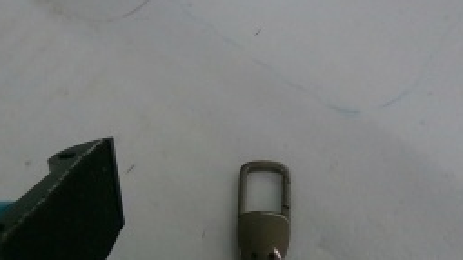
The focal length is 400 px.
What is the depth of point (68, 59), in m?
0.186
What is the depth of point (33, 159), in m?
0.169
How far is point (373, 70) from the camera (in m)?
0.188
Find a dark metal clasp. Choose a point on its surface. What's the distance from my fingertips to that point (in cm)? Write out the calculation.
Where the fingertips would meet: pixel (290, 160), depth ≈ 11.2 cm
Dark metal clasp: pixel (264, 224), depth ≈ 15.1 cm
Ahead = object depth - fingertip depth = 15.1 - 11.2 = 3.9 cm
Right of the fingertips ≈ -0.7 cm
Down from the fingertips ≈ 2.7 cm
Straight-line distance = √(ahead² + right² + down²) = √(3.9² + (-0.7)² + 2.7²) = 4.8 cm
